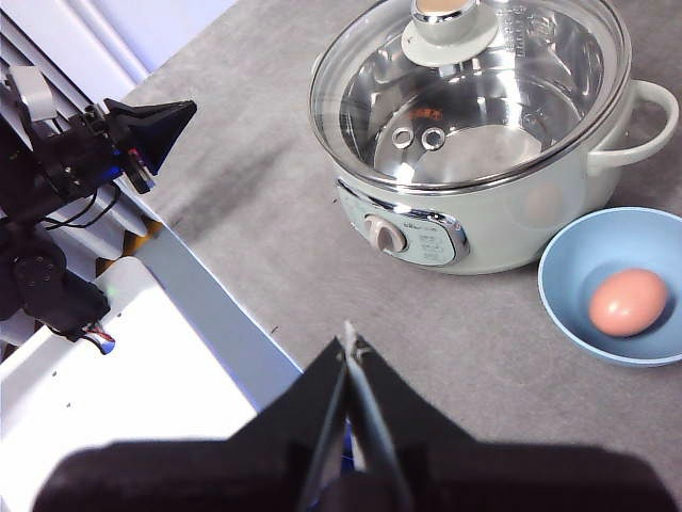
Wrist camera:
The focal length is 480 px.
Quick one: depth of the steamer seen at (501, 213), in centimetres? 33.6 centimetres
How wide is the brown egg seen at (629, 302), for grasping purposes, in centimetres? 5.6 centimetres
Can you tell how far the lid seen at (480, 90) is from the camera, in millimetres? 455 millimetres
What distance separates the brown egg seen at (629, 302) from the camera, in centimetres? 34.0 centimetres
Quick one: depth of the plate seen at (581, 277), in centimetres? 38.4 centimetres
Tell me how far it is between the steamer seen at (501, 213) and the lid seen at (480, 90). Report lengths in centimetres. 17.4 centimetres
